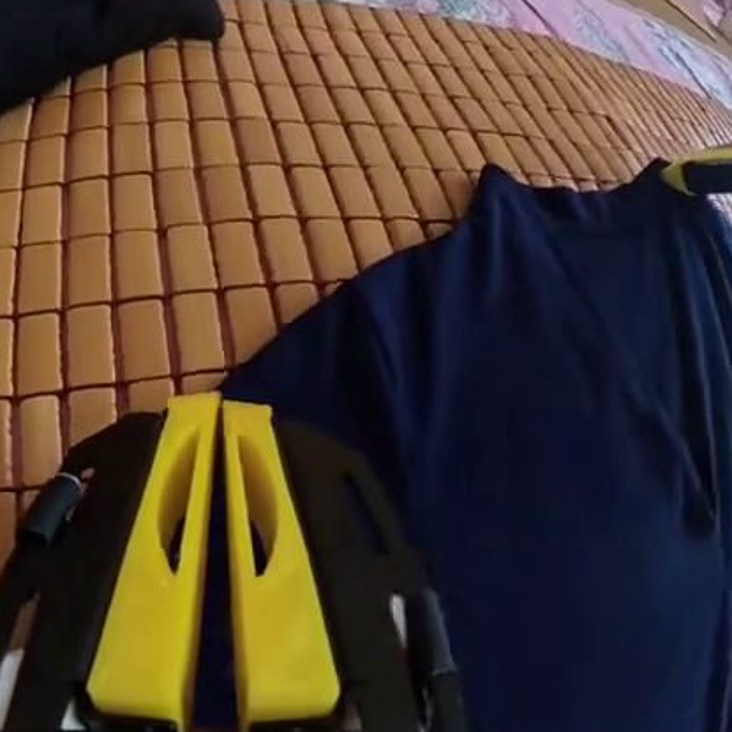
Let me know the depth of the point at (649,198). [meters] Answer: around 0.436m
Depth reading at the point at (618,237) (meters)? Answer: around 0.404m
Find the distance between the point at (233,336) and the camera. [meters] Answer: around 0.258m
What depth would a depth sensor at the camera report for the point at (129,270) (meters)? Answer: around 0.254m
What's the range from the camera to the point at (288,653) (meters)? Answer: around 0.063m
